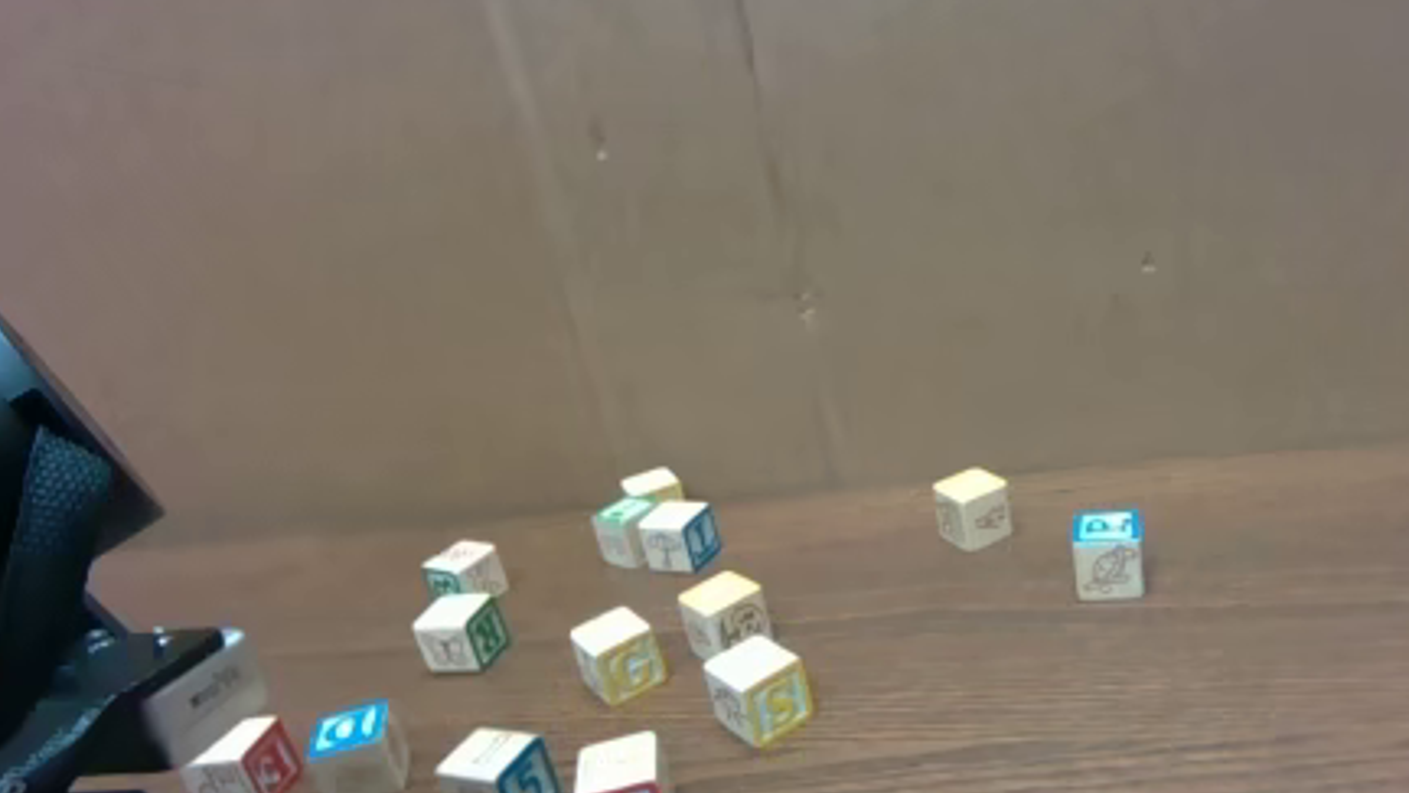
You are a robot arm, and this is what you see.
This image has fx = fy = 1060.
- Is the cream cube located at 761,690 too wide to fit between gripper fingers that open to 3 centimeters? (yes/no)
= yes
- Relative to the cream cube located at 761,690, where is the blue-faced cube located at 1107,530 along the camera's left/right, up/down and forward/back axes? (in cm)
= right: 15.2, up: 6.3 and forward: 5.5
